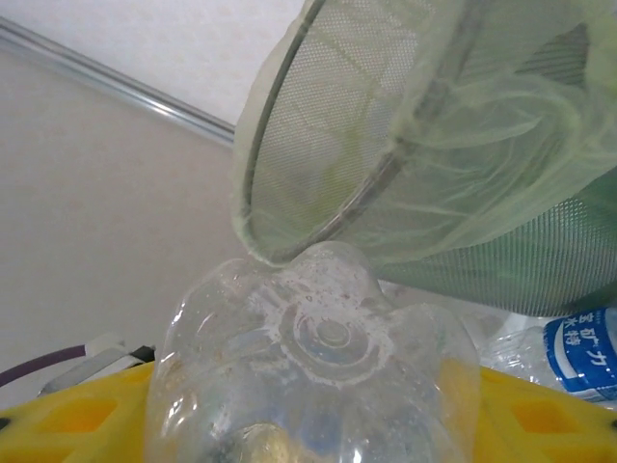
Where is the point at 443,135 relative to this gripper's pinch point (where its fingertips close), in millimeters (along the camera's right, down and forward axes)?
(52, -75, 55)

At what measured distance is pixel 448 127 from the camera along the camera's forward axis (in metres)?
0.146

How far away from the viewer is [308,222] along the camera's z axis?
354mm

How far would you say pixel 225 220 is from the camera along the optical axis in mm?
875

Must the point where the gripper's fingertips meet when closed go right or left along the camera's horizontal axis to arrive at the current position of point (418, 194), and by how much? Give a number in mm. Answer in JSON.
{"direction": "right", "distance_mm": 48}

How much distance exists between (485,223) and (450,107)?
2.85 inches

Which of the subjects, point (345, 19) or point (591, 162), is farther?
point (345, 19)

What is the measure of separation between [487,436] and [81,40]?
0.895 m

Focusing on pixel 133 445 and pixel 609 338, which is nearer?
pixel 133 445

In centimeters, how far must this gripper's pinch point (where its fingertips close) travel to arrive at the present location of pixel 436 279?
19.5

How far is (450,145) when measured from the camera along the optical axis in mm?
151

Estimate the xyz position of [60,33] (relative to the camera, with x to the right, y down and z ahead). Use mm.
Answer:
(-468, -380, 709)

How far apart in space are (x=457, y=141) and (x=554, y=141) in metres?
0.062

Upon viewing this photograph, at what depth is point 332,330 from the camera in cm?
7.7

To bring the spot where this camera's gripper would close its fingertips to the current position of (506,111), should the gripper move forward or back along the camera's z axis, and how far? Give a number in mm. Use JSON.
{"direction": "forward", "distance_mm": 55}

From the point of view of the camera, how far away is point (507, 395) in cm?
7.2

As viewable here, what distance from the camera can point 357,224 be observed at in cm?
17.6

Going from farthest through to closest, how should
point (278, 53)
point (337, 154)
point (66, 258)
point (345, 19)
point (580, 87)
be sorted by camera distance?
point (66, 258), point (337, 154), point (278, 53), point (345, 19), point (580, 87)

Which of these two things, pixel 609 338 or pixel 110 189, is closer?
pixel 609 338

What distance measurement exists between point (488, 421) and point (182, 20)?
730 mm

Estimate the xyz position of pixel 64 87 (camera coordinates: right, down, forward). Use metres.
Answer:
(-0.494, -0.298, 0.760)

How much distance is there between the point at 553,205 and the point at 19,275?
2.520 ft

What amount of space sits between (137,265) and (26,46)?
0.468 meters

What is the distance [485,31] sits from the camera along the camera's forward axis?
144 millimetres

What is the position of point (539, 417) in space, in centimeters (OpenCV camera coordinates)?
(4.4, 3.4, 7.1)

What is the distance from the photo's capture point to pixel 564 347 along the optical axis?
279mm

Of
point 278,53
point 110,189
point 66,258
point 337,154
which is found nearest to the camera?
point 278,53
